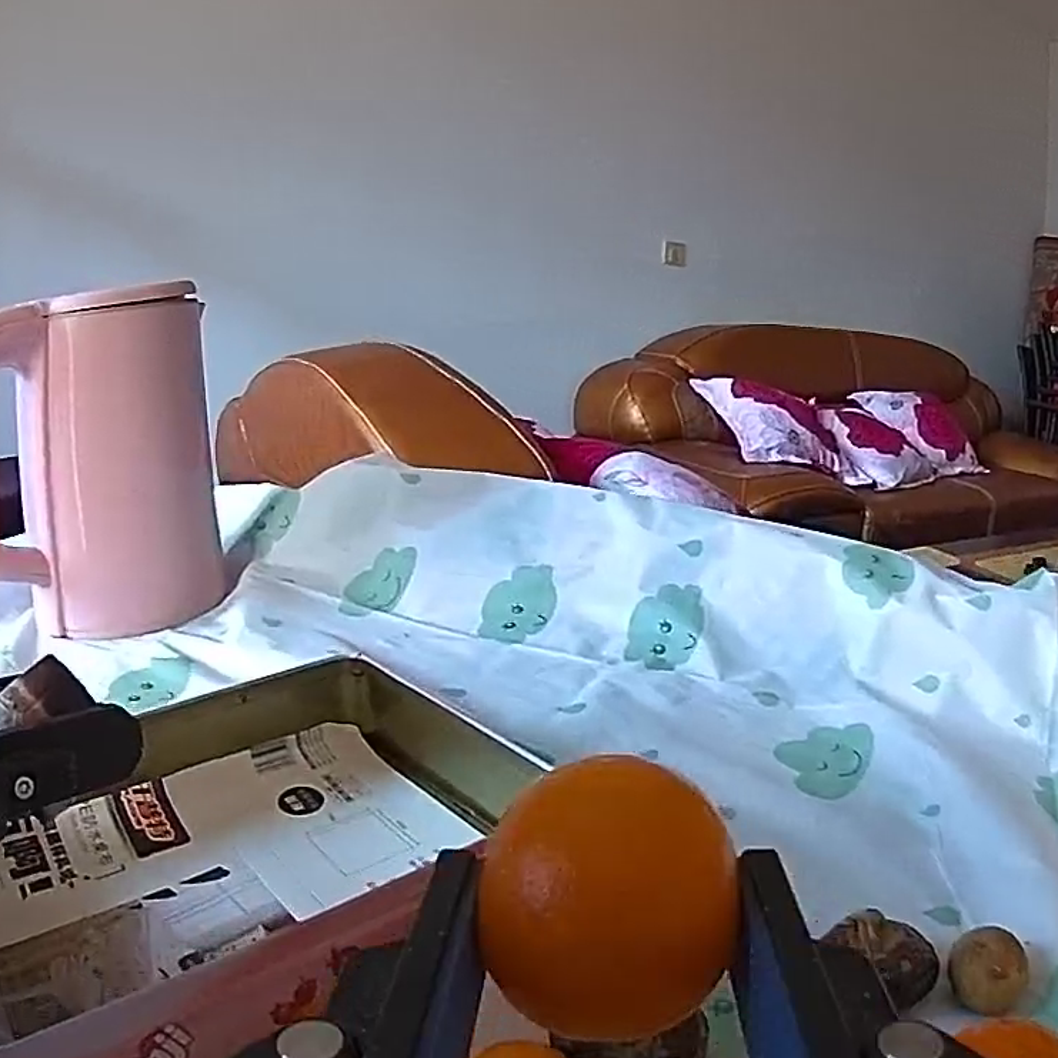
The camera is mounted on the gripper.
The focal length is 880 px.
### The orange seen at <608, 887> — how wide is it in reality? (Unit: centimeters) Roughly is fine.
3 cm

### Judging from the image, how far is the pink kettle seen at <117, 474> from the orange seen at <608, 887>? (Unit: centimeters) Roughly is fine.
49 cm

### how far away is the pink kettle from the camera in this shot
(Unit: centimeters) Roughly is fine.
47 cm

### what is distance of the orange seen at <608, 887> to the camera
(Unit: centimeters) Roughly is fine.
10 cm

